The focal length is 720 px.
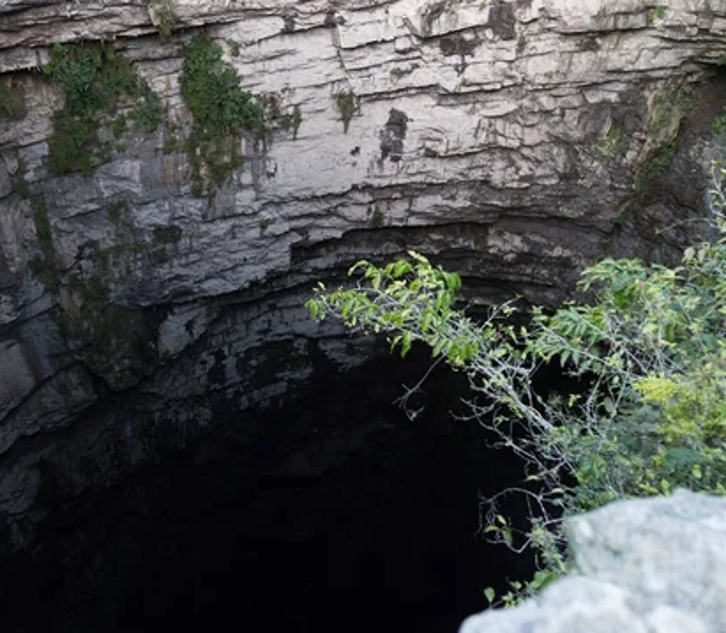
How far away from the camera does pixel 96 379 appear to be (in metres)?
7.86

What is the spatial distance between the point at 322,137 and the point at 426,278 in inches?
184

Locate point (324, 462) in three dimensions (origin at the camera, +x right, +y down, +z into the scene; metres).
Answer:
(-0.56, 2.10, 10.19)

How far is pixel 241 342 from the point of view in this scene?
29.7 feet

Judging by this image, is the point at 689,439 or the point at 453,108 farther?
the point at 453,108

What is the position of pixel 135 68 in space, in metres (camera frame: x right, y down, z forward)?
(-2.07, -2.24, 6.63)

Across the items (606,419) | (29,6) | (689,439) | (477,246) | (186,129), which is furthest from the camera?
(477,246)

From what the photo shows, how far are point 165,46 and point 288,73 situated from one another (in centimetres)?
118

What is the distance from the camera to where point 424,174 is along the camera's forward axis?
803 centimetres

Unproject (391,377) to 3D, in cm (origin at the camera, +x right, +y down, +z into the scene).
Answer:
(39, 86, 997)

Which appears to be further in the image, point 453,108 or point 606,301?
point 453,108

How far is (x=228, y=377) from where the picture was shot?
360 inches

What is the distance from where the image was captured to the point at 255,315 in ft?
29.4

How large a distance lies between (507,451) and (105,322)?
16.9ft

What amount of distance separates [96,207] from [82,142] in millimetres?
672

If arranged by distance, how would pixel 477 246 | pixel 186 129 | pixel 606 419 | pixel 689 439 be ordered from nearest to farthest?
1. pixel 689 439
2. pixel 606 419
3. pixel 186 129
4. pixel 477 246

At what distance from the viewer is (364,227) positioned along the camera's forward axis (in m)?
8.40

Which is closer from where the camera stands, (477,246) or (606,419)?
(606,419)

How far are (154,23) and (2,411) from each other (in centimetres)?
405

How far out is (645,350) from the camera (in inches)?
127

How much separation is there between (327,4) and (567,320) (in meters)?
4.57

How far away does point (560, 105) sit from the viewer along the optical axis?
751 centimetres

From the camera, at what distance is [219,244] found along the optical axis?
7.84m
